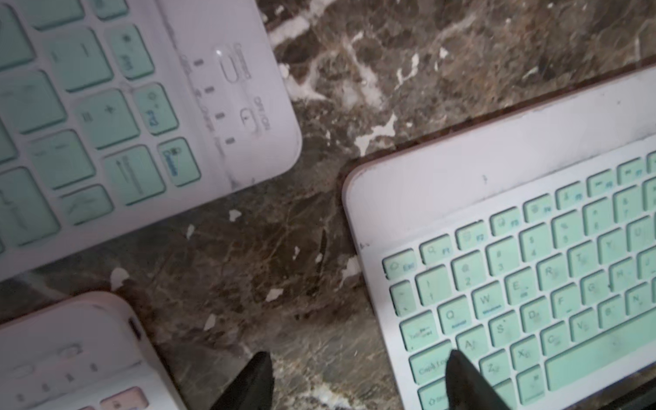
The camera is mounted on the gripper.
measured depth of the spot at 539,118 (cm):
11.6
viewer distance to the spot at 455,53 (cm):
11.2
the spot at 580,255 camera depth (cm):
13.1
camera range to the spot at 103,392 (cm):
11.7
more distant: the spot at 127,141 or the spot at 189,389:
spot at 189,389
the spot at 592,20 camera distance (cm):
11.5
